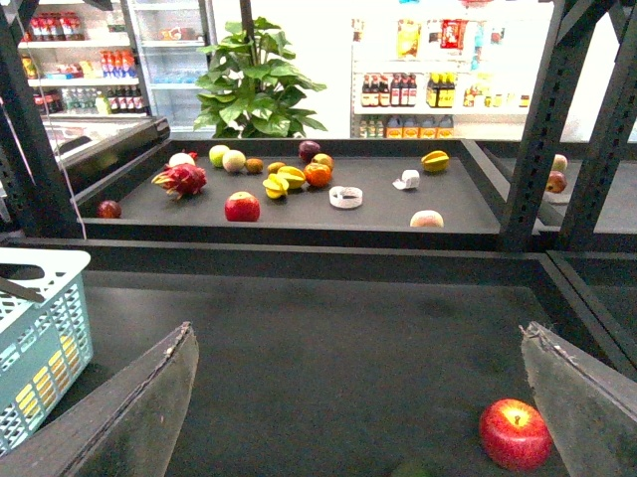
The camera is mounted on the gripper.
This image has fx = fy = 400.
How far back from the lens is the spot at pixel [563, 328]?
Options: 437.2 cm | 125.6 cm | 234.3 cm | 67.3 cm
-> 67.3 cm
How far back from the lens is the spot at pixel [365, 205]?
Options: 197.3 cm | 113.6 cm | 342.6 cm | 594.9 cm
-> 113.6 cm
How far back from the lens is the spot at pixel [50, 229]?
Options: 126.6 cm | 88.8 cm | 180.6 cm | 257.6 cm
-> 88.8 cm
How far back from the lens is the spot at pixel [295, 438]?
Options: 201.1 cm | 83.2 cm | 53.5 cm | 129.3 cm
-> 53.5 cm
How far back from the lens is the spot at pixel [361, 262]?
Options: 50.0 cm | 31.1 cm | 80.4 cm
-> 80.4 cm
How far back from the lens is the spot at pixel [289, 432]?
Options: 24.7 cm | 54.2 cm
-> 54.2 cm
